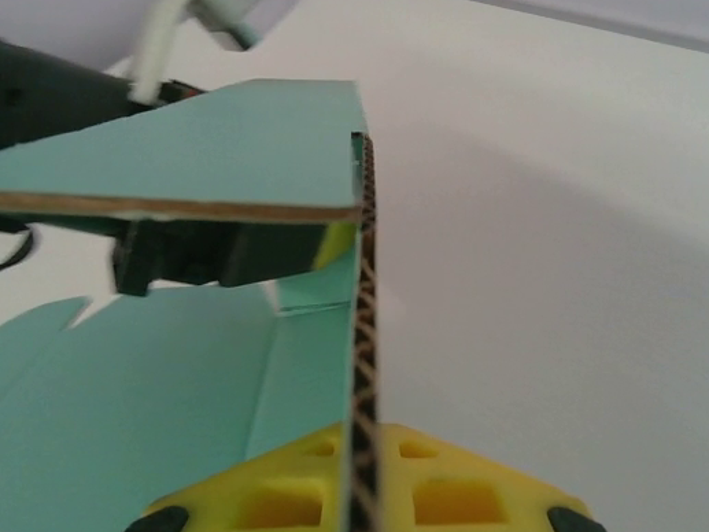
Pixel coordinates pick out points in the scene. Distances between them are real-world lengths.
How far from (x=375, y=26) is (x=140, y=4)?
0.33m

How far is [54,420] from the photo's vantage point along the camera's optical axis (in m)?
0.30

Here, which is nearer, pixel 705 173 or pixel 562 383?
pixel 562 383

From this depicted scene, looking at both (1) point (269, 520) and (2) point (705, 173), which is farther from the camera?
(2) point (705, 173)

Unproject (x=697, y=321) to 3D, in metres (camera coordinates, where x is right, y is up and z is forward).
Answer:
(0.175, -0.028, 0.270)

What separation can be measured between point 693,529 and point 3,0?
0.74 m

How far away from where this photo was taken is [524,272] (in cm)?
31.3

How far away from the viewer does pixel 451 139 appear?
396mm

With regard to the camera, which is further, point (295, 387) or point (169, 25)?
point (295, 387)

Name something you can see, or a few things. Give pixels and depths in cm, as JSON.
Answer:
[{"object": "folded card", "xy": [129, 380], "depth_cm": 32.2}]

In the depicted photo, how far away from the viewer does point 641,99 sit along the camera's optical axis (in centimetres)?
37.5

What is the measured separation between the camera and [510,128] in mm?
388

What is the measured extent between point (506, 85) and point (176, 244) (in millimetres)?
325

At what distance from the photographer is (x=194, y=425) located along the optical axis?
295 mm

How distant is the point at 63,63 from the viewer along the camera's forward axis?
17.5 cm

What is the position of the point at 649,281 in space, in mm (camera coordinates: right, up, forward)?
(162, -9, 289)

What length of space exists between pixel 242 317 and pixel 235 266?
149 millimetres

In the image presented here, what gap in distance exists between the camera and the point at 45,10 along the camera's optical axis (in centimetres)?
59.5
